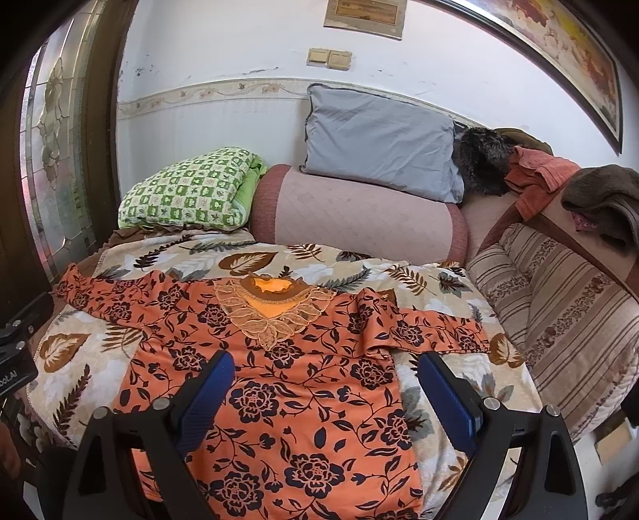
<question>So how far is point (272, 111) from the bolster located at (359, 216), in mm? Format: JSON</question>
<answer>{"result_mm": 587}</answer>
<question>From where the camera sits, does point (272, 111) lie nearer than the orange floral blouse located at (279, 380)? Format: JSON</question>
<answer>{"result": false}</answer>
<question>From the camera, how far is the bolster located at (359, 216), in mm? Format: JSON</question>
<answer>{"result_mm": 781}</answer>
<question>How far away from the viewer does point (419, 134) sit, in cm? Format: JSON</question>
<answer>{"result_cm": 75.1}</answer>
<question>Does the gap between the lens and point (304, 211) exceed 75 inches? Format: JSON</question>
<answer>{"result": false}</answer>
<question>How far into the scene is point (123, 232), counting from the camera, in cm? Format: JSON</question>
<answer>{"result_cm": 57.4}</answer>
